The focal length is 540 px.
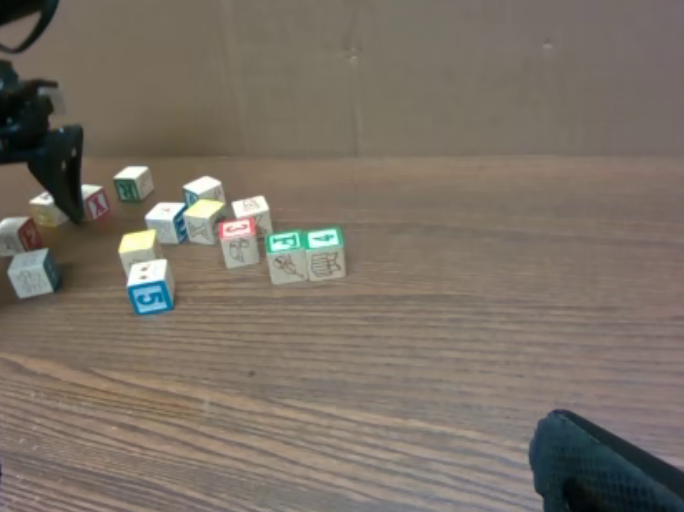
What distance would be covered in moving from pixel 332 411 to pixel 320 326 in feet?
0.25

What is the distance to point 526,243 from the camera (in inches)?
17.98

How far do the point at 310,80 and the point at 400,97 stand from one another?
4.07 inches

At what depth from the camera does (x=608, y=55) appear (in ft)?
1.75

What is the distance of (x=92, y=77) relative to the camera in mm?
674

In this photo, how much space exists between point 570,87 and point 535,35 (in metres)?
0.06

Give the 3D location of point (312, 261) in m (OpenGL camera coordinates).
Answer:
(-0.025, -0.004, -0.426)

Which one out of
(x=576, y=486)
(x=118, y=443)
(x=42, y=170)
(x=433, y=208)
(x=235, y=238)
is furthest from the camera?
(x=433, y=208)

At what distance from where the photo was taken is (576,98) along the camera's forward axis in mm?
562

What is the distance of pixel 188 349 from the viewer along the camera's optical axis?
376mm

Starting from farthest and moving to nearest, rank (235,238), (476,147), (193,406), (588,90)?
(476,147), (588,90), (235,238), (193,406)

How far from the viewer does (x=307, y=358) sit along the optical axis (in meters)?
0.36

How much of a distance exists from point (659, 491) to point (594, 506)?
15 mm

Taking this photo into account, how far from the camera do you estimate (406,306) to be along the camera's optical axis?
0.40 meters

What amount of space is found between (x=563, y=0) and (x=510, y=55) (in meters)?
0.06

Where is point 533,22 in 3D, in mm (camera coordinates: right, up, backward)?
(181, 224, -532)

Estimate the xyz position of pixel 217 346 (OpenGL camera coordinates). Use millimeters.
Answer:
(-89, -64, -378)

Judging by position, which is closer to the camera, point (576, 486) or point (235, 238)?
point (576, 486)

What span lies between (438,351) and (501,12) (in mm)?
355

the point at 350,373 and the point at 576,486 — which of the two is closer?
the point at 576,486

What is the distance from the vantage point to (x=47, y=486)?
288 mm

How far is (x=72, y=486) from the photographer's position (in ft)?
0.94

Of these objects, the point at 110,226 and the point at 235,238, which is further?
the point at 110,226
